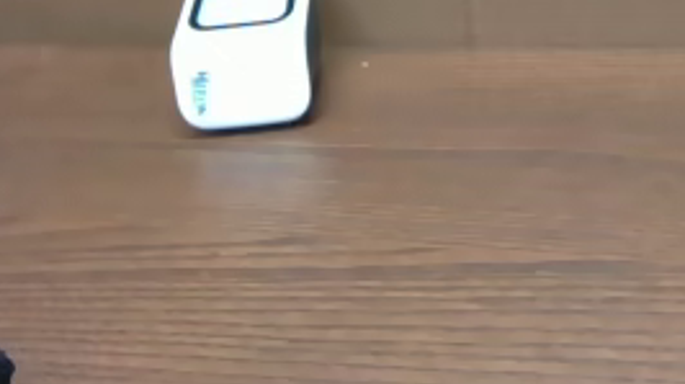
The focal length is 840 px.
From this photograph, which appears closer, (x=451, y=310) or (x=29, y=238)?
(x=451, y=310)

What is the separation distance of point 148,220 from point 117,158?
90 mm

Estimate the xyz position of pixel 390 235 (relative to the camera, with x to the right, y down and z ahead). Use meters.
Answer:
(0.026, 0.022, 0.445)

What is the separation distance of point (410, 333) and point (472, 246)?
6.8 centimetres

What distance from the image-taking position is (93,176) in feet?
1.821

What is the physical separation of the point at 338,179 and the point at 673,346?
222mm

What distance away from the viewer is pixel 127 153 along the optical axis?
0.576m

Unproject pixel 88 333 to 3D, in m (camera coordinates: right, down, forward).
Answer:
(-0.117, 0.065, 0.422)

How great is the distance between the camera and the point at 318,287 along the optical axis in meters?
0.421

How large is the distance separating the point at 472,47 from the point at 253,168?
21.2 centimetres

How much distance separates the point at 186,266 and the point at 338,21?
29.0 cm

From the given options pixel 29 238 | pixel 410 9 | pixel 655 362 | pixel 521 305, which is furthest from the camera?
pixel 410 9

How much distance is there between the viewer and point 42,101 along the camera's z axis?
672mm

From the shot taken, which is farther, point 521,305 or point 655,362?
point 521,305

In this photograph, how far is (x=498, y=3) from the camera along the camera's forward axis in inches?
24.12

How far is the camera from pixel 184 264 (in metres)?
0.457

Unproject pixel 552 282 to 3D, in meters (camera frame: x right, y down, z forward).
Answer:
(0.099, 0.042, 0.392)

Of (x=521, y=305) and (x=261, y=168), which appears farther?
(x=261, y=168)

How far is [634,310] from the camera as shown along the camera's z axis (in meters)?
0.366

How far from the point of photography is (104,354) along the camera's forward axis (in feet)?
1.336

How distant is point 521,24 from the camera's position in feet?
2.017

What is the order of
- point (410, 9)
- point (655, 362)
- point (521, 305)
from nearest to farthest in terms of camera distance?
1. point (655, 362)
2. point (521, 305)
3. point (410, 9)

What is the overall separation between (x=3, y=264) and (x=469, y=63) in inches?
13.10
